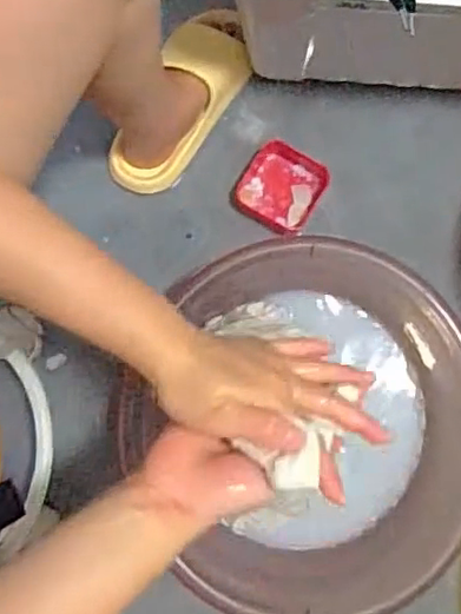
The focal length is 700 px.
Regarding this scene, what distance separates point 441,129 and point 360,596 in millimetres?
506

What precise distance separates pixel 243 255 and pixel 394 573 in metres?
0.324

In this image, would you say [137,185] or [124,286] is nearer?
[124,286]

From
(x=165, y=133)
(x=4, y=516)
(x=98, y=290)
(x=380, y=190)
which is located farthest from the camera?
(x=380, y=190)

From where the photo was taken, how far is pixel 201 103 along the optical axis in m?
0.769

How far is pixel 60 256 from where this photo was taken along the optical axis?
42.6 centimetres

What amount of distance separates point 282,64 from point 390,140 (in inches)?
6.39

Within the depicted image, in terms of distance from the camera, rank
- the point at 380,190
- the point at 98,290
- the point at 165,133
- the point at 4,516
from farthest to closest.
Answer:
the point at 380,190 > the point at 165,133 > the point at 4,516 > the point at 98,290

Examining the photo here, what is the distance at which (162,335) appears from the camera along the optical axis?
17.47 inches

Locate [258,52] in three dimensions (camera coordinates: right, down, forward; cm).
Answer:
(3.3, -30.6, 80.5)

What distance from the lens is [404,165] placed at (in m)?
0.835

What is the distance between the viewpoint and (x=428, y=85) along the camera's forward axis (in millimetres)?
801

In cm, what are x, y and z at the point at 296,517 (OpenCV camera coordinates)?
(7.0, 21.0, 76.5)

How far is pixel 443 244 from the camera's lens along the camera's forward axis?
2.799 ft

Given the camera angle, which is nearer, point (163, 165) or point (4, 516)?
point (4, 516)

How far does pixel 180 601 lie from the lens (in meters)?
0.783

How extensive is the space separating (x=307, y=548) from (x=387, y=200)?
40.1cm

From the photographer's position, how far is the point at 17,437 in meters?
0.715

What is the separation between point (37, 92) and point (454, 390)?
0.532 m

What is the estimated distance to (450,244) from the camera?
0.852 meters

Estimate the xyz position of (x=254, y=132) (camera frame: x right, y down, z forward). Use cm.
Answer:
(2.8, -21.4, 83.3)

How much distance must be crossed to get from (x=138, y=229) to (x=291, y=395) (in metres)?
0.413

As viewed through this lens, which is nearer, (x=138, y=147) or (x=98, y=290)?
(x=98, y=290)
